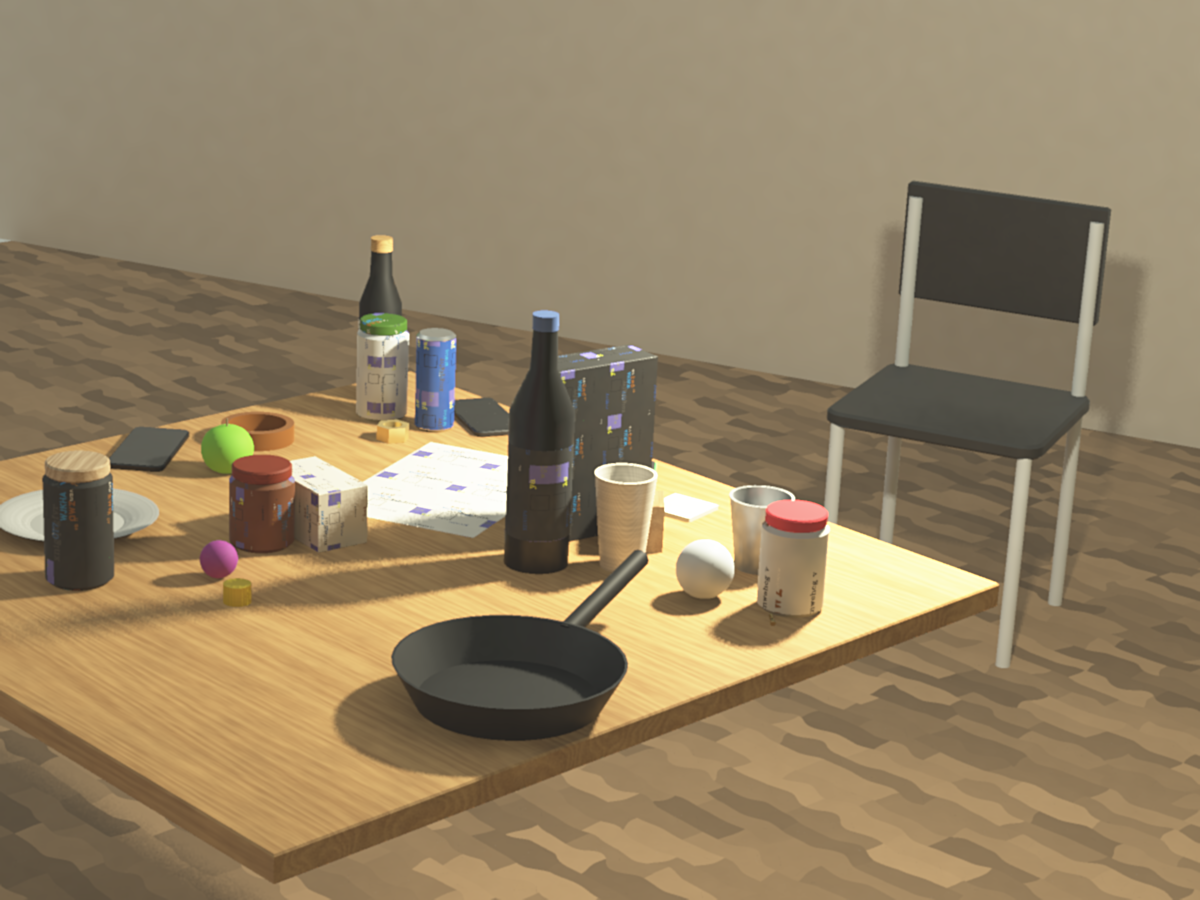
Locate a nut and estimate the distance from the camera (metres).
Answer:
(392, 431), 3.245 metres

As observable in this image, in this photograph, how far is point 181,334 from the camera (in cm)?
676.6

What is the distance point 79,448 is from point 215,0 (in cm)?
418.4

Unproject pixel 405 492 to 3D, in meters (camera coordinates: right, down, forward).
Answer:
(-0.244, 0.053, 3.068)

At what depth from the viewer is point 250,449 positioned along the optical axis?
3092mm

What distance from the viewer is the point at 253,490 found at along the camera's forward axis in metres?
2.81

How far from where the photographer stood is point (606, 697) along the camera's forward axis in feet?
7.94

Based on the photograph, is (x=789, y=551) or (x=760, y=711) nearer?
(x=789, y=551)

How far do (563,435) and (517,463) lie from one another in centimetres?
6.2

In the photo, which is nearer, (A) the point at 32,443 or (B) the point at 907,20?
(A) the point at 32,443

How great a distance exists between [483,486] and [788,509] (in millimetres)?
521

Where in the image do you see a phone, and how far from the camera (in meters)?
[482,416], 3.354 meters

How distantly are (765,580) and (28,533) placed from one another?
85.8 cm

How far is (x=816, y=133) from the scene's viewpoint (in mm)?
6425

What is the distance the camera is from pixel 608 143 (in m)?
6.70

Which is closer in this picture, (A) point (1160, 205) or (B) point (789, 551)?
(B) point (789, 551)

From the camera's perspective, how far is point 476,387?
6.42 meters

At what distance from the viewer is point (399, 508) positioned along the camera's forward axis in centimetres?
301.1

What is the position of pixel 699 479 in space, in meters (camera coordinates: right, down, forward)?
(0.129, 0.038, 3.169)
